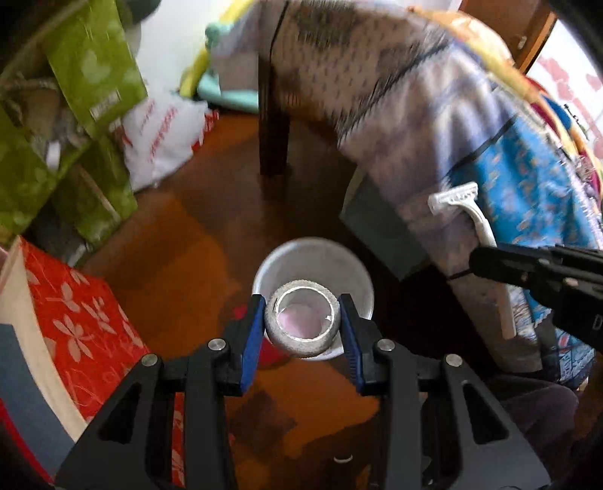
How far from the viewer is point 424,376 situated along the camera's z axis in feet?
0.199

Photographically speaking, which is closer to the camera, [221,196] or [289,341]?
[289,341]

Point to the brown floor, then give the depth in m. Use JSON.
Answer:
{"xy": [196, 234], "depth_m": 0.541}

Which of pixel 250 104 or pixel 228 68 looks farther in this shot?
pixel 250 104

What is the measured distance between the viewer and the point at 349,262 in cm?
36.2

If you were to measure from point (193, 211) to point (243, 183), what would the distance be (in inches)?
6.23

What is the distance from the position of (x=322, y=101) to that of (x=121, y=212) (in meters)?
0.576

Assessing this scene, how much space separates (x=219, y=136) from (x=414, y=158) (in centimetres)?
66.3

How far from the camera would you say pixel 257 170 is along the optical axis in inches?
25.05

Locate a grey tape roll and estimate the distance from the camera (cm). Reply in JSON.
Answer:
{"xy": [280, 332], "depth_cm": 9.9}

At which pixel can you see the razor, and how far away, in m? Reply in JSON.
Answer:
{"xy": [479, 222], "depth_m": 0.104}

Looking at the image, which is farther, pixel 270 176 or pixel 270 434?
pixel 270 176

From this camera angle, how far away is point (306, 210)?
0.606 metres

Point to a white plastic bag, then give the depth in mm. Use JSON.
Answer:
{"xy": [165, 139], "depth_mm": 512}

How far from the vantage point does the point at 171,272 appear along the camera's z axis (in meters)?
0.496

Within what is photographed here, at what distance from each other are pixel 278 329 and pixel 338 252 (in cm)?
27.5

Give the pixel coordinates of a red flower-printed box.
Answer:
(78, 320)

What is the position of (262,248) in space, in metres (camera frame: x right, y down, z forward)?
(-0.096, 0.012, 0.550)

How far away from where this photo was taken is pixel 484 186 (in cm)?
17.6

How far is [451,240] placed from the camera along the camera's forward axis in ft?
0.746

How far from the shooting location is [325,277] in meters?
0.459

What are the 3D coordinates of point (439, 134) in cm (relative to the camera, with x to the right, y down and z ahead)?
(13.4, -10.6, 17.9)
